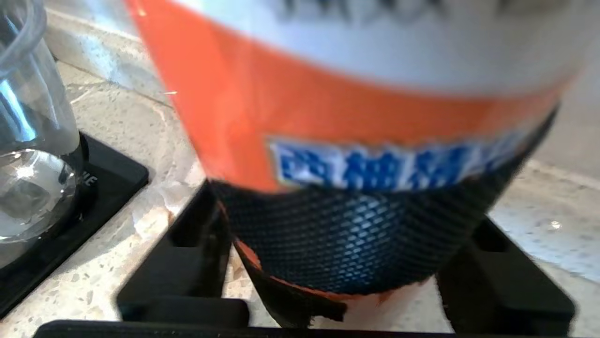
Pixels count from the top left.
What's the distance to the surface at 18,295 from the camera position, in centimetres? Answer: 13.7 centimetres
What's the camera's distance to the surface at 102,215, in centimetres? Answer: 16.3 centimetres
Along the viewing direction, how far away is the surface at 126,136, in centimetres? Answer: 20.7 centimetres
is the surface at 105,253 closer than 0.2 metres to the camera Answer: Yes
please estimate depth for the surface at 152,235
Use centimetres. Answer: 15.7 centimetres
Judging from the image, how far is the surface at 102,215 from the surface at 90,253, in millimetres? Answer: 21 millimetres
